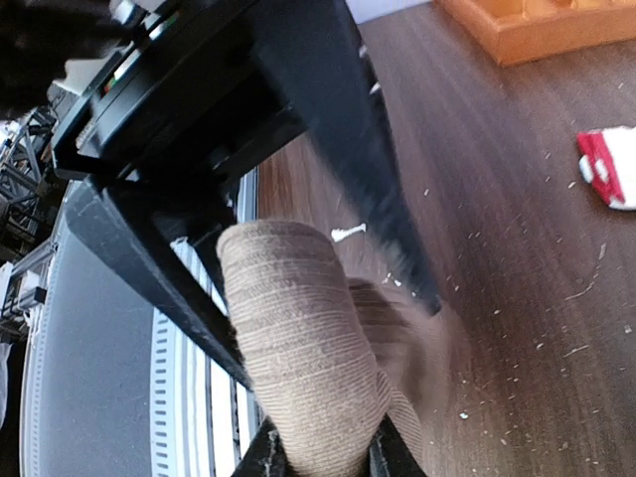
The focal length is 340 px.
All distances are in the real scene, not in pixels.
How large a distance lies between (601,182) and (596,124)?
75mm

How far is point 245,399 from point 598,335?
27.8 cm

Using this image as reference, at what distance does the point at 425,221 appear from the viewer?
0.869 feet

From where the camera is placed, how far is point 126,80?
0.237ft

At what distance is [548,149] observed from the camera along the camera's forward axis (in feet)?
0.79

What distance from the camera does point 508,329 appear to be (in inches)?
7.97

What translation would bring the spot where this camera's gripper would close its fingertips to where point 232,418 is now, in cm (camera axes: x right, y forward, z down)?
(-8.0, 16.3, 10.3)

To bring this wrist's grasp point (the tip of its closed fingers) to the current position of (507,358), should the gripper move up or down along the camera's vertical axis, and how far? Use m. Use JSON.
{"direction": "down", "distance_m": 0.028}

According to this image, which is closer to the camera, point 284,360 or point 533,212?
point 284,360

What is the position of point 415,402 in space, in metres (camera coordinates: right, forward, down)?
(0.064, 0.207, 0.115)

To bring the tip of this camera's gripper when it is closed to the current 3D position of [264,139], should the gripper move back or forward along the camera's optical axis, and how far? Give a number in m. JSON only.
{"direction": "forward", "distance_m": 0.024}

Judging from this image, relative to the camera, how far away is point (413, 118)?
31.7cm

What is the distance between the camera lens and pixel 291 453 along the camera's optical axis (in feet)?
0.21

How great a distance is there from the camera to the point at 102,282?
0.42 m

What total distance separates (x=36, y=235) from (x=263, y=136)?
141.31 inches

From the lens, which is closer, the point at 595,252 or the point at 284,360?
the point at 284,360

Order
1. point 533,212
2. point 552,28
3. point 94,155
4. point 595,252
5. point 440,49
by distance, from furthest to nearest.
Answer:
point 440,49
point 552,28
point 533,212
point 595,252
point 94,155

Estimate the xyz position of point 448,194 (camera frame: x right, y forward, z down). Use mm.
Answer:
(104, 266, -34)

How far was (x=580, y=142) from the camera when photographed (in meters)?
0.22

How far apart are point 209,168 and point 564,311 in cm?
23.4

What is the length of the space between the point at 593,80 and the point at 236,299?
38.6 centimetres

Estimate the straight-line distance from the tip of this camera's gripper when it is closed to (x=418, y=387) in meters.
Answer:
0.14

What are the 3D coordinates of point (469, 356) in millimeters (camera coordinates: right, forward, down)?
(100, 206, 82)

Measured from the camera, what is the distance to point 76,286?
0.45 m

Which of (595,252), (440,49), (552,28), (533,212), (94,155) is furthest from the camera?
(440,49)

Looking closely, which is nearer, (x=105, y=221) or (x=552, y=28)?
(x=105, y=221)

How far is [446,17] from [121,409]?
0.64m
